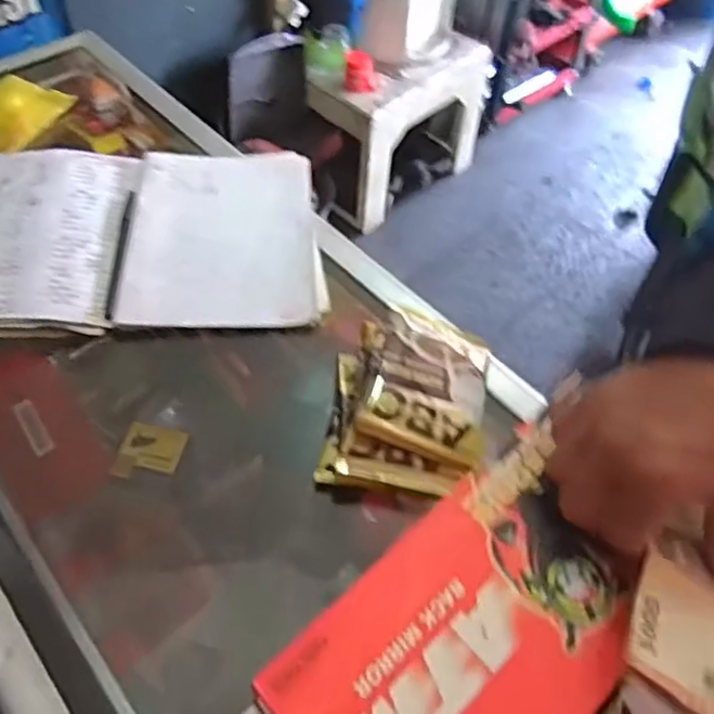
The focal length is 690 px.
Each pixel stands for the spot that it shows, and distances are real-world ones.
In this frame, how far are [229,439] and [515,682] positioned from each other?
67.6 centimetres

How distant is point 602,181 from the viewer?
89.90 inches

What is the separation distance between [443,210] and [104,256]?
1.624m

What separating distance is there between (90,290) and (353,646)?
0.350 metres

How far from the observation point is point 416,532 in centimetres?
38.2

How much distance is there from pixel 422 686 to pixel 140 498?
26.65 inches

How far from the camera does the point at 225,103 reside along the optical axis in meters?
1.668

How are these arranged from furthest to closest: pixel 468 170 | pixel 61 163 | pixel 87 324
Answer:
pixel 468 170
pixel 61 163
pixel 87 324

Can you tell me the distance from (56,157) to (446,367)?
0.415m

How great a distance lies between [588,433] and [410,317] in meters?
0.182

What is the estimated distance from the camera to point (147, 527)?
0.929 metres

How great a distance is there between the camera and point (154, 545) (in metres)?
0.924

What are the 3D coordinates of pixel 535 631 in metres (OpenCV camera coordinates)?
(0.086, 0.131, 0.356)

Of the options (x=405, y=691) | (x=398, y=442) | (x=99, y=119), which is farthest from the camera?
(x=99, y=119)

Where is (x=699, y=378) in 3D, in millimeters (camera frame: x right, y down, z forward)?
(162, 9, 339)

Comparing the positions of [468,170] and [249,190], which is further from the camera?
[468,170]

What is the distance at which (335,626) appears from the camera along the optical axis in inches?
13.78

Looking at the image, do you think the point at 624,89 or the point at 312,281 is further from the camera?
the point at 624,89

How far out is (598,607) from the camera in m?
0.366

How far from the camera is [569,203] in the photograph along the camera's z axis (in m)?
2.110

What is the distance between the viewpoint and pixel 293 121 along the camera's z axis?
195.5 cm

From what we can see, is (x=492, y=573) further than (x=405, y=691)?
Yes

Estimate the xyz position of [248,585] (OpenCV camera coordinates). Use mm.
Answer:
(-119, 246, 779)
